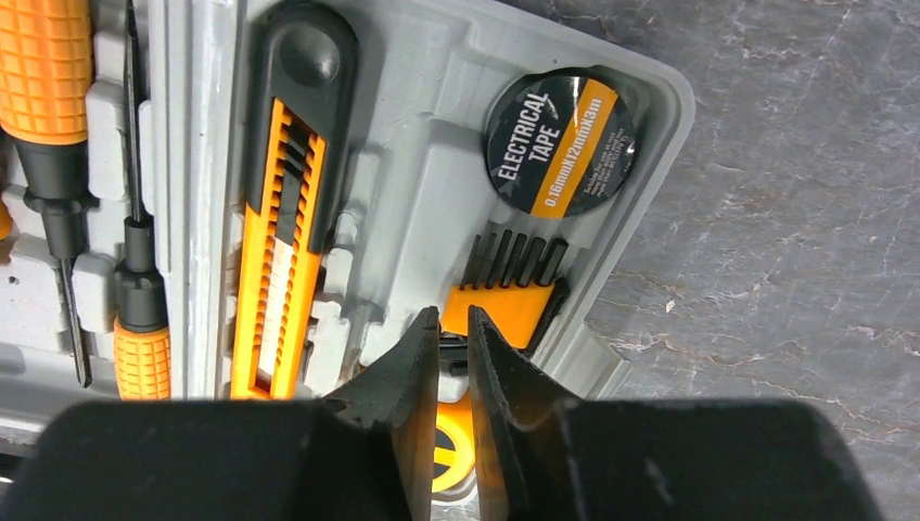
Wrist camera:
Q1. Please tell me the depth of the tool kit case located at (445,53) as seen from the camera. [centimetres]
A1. roughly 12.8cm

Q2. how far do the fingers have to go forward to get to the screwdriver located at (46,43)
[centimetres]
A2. roughly 3.2cm

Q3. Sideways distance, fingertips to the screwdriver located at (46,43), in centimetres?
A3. 9.9cm to the left

